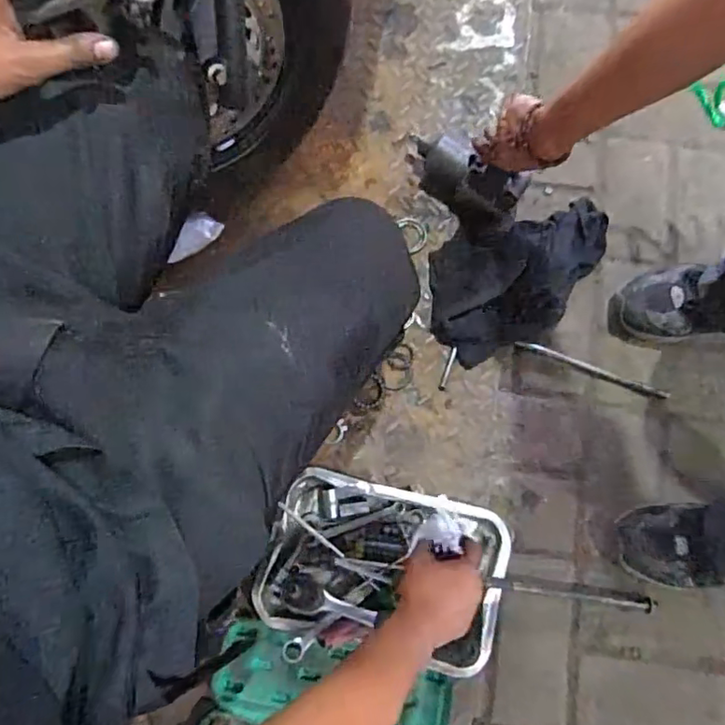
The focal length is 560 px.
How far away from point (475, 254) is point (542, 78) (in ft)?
1.11

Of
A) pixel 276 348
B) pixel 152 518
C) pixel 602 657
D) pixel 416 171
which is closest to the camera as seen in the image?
pixel 152 518

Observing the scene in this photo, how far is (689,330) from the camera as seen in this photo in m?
0.77

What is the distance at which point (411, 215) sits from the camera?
85.8cm

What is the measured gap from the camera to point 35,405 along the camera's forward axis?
1.300ft

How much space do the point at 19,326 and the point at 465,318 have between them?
1.791 feet

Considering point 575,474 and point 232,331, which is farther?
point 575,474

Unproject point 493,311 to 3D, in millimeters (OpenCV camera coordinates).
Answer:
(182, -71, 782)

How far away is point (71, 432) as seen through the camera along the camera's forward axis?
1.311ft

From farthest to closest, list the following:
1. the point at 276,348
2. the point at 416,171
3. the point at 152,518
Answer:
1. the point at 416,171
2. the point at 276,348
3. the point at 152,518

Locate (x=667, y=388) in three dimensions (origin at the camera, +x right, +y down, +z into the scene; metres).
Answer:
(0.435, 0.037, 0.803)

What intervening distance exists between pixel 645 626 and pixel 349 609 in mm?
379

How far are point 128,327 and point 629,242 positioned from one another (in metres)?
0.73

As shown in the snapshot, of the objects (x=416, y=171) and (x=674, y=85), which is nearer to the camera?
(x=674, y=85)

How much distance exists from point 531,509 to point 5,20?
0.74m

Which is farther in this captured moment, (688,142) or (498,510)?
(688,142)

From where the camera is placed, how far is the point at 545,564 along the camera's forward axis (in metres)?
0.76

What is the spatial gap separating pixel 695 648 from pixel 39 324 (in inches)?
32.12

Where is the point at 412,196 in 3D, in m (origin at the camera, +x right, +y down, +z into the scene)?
(0.077, -0.256, 0.871)

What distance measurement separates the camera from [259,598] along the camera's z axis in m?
0.70

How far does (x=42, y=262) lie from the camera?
0.45 meters

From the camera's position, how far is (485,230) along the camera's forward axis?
81.6 cm

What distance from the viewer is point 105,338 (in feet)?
1.44
